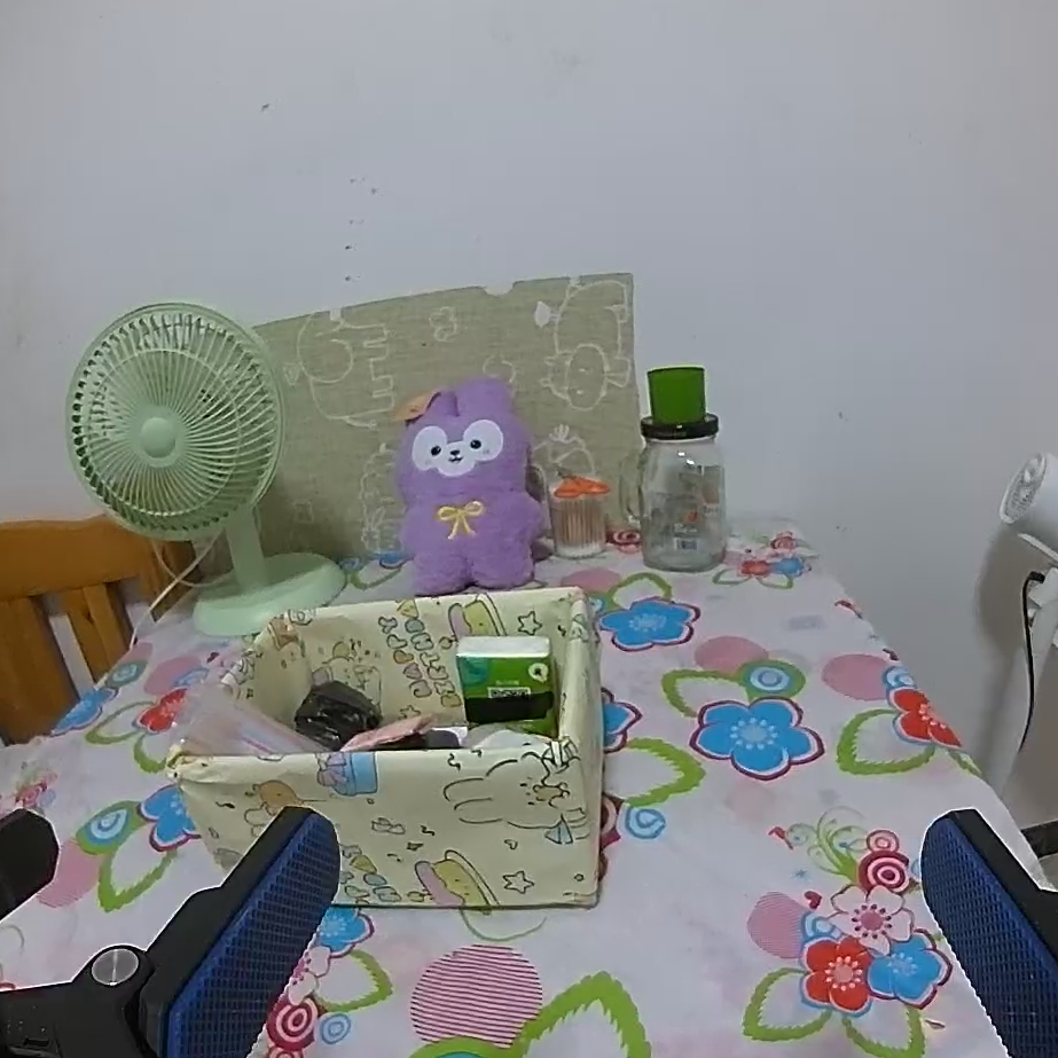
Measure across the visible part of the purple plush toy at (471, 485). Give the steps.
Actual size ~ 12.3 cm
Edge pixels: (402, 496), (526, 477)
Apparent size = sqrt((526 - 402)**2 + (496 - 477)**2) = 125 px
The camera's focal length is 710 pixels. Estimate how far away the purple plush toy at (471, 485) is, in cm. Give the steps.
Depth = focal length * actual size / apparent size = 710 * 12.3 / 125 = 69.9 cm
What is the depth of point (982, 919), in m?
0.084
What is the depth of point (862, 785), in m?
0.378
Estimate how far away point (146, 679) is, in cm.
54.2
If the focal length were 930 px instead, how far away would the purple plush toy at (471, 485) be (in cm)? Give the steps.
Depth = focal length * actual size / apparent size = 930 * 12.3 / 125 = 91.5 cm
